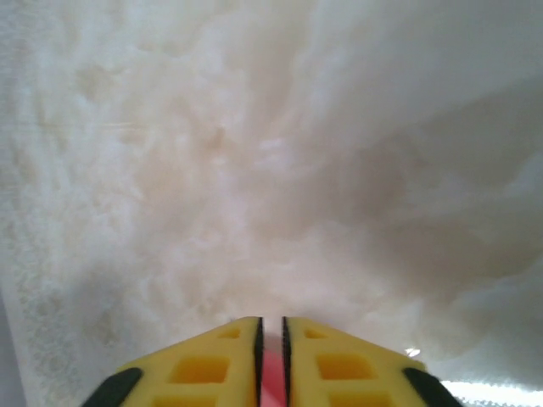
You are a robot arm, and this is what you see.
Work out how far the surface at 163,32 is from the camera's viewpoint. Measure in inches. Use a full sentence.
The range from the camera to the surface at 163,32 is 6.7 in.
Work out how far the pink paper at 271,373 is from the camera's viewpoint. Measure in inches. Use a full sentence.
The range from the camera to the pink paper at 271,373 is 5.9 in.
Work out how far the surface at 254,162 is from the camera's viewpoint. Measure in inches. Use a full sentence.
The range from the camera to the surface at 254,162 is 5.5 in.
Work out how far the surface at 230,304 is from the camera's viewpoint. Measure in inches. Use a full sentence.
The range from the camera to the surface at 230,304 is 6.4 in.
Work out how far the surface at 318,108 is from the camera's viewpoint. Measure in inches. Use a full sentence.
The range from the camera to the surface at 318,108 is 4.6 in.
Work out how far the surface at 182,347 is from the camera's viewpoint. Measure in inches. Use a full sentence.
The range from the camera to the surface at 182,347 is 2.9 in.
